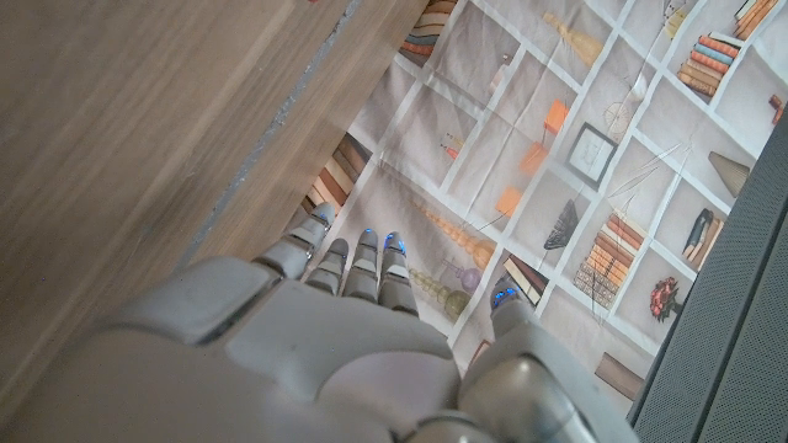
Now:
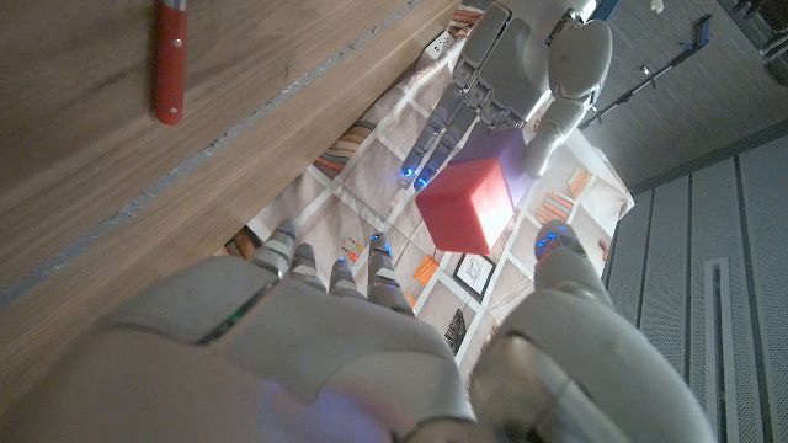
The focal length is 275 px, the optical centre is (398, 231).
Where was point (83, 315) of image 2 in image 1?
[255, 223]
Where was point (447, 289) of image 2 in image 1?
[558, 179]
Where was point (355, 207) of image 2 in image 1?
[449, 96]
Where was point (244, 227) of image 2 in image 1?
[345, 134]
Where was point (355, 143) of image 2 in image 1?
[443, 13]
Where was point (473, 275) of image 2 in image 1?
[589, 160]
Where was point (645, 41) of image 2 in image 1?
out of view
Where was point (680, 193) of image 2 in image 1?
out of view
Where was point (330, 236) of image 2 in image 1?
[427, 133]
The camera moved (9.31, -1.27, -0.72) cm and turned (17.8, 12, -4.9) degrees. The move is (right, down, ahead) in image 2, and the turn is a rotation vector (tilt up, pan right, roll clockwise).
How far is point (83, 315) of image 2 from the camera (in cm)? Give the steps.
Match in image 1: (255, 223)
Lens distortion: small
Without the rotation = (255, 223) rotated by (-17.8, -12, 4.9) degrees = (161, 299)
Shift in x = 161 − 83 = 78 px
Pixels from centre = 161 − 398 = -237 px
Depth = (focal length × move right − pixels from centre × move ahead) ÷ shift = (275 × 9.31 − (-237) × (-0.72)) ÷ 78 = (2560.25 − 170.64) ÷ 78 = 2389.61 ÷ 78 = 30.6 cm
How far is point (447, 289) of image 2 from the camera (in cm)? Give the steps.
Match in image 1: (558, 179)
Lens distortion: small
Without the rotation = (558, 179) rotated by (-17.8, -12, 4.9) degrees = (488, 276)
Shift in x = 488 − 447 = 41 px
Pixels from centre = 488 − 398 = 90 px
Depth = (focal length × move right − pixels from centre × move ahead) ÷ shift = (275 × 9.31 − 90 × (-0.72)) ÷ 41 = (2560.25 − (-64.8)) ÷ 41 = 2625.05 ÷ 41 = 64.0 cm
